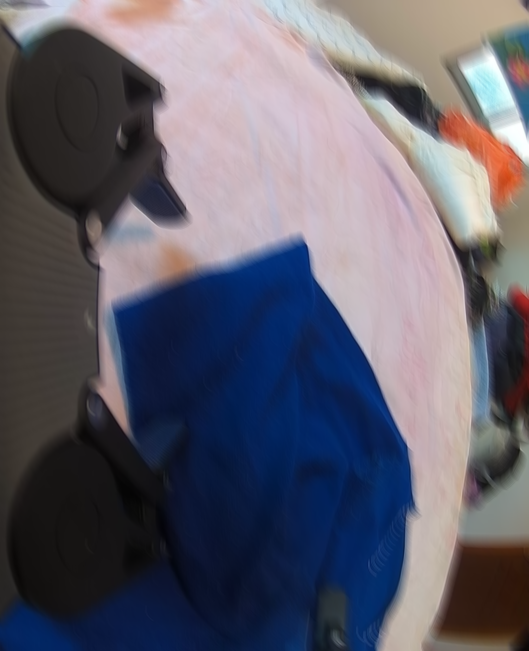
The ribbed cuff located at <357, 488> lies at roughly 21 cm from the camera.
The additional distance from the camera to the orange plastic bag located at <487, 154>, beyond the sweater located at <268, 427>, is 51 cm.
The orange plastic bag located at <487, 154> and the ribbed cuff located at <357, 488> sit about 106 cm from each other.
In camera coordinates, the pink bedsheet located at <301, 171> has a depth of 26 cm.
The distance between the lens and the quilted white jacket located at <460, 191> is 57 cm.
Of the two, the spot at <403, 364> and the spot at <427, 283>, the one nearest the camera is the spot at <403, 364>.
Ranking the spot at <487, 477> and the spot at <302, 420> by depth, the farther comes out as the spot at <487, 477>.
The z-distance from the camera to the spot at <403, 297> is 35 cm.
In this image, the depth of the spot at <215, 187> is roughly 19 cm.
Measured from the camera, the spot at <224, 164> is 20 cm away.
